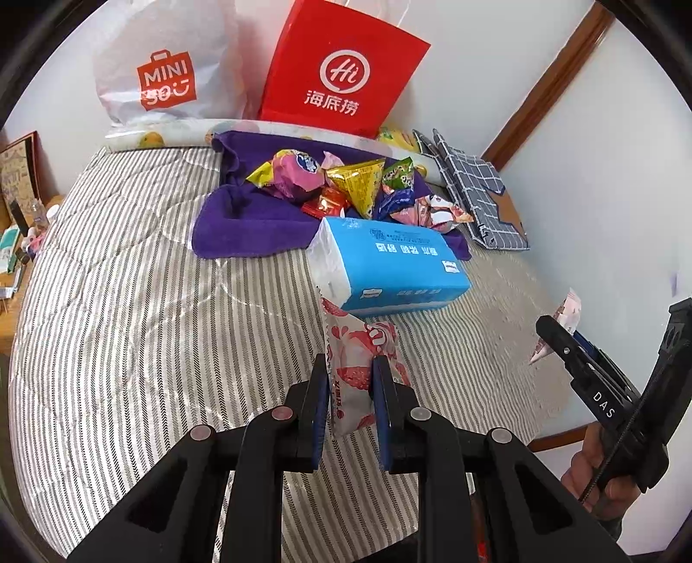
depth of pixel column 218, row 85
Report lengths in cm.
26.1 cm
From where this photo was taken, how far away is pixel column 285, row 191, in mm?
278 mm
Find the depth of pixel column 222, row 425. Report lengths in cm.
15.9 cm
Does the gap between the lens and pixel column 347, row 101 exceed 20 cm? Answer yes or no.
yes
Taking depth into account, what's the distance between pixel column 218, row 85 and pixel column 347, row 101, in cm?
22.3 cm
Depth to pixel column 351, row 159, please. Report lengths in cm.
41.1 cm
